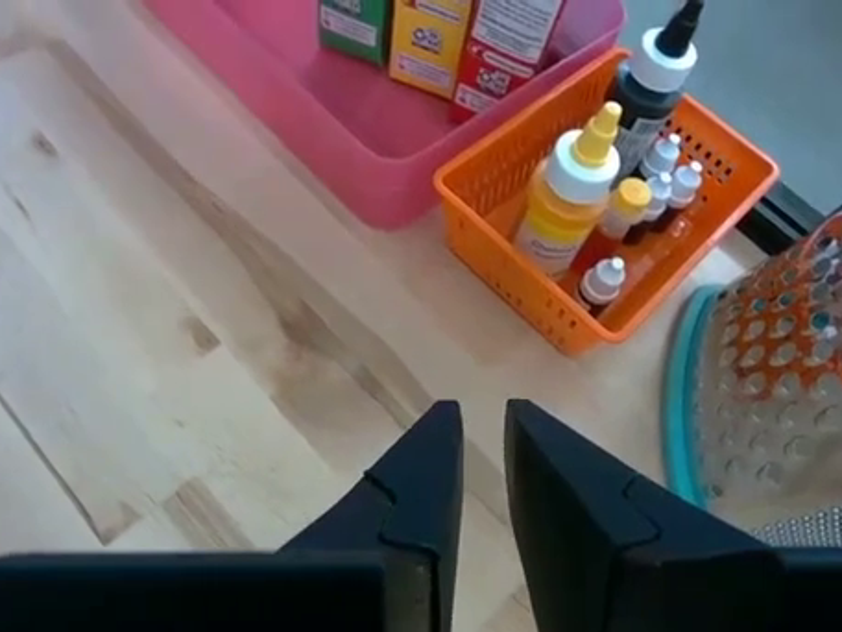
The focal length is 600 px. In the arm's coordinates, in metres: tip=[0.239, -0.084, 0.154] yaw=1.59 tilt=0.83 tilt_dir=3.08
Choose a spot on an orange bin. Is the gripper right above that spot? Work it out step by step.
Orange bin: pixel (591, 185)
Going straight down, the gripper lands at: (427, 549)
Error right in the image ≈ 0.056 m
Error up in the image ≈ 0.125 m
Image right, in the arm's axes = (cos(yaw), sin(yaw)) = (cos(1.59), sin(1.59)) = (-0.019, 1.000)
Image up, in the arm's axes = (-sin(yaw), cos(yaw)) = (-1.000, -0.019)
Move = error right × image right + error up × image up = 0.056 × (-0.019, 1.000) + 0.125 × (-1.000, -0.019) = (-0.126, 0.054) m
New position = tip + move = (0.239, -0.084) + (-0.126, 0.054) = (0.113, -0.030) m
Distance to move = √((-0.126)² + 0.054²) = 0.137 m
Lined up (within 0.02 m)? 0.137 ≥ 0.02, so no
